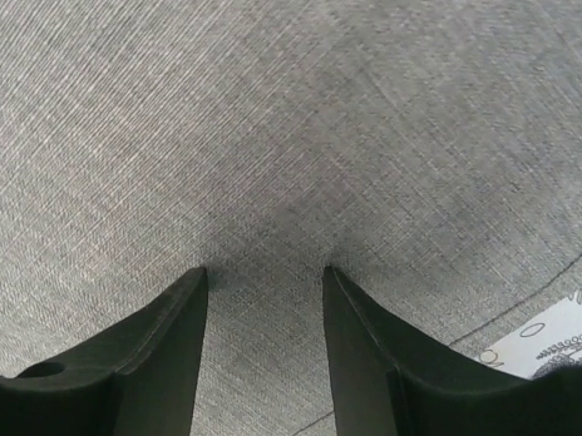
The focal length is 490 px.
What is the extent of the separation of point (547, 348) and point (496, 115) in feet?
0.277

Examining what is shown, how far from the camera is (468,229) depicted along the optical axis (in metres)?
0.146

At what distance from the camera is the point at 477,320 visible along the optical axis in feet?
0.527

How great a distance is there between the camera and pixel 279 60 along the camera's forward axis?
0.408 ft

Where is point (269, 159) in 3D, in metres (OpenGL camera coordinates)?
(-0.006, 0.016, -0.136)

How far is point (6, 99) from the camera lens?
0.129 m

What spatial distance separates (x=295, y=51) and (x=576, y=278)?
4.30 inches

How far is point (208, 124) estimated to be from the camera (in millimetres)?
132

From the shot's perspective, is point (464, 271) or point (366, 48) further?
point (464, 271)

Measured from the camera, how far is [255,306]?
0.159 metres

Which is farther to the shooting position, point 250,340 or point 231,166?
point 250,340

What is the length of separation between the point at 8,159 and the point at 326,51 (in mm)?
94

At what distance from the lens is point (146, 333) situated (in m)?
0.092

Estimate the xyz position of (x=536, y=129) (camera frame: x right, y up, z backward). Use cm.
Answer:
(6.5, 2.3, -13.2)

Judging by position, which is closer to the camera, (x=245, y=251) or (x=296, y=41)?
(x=296, y=41)

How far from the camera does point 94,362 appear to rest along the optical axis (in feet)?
0.254

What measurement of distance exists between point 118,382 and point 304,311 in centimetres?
9.8

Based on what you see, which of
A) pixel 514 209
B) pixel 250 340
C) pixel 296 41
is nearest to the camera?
pixel 296 41

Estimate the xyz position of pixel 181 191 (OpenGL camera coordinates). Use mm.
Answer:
(-32, 8, -141)

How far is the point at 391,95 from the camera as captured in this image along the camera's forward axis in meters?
0.128

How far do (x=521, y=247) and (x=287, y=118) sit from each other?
0.079 meters

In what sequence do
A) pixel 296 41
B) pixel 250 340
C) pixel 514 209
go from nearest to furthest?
1. pixel 296 41
2. pixel 514 209
3. pixel 250 340

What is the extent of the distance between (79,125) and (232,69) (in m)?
0.045
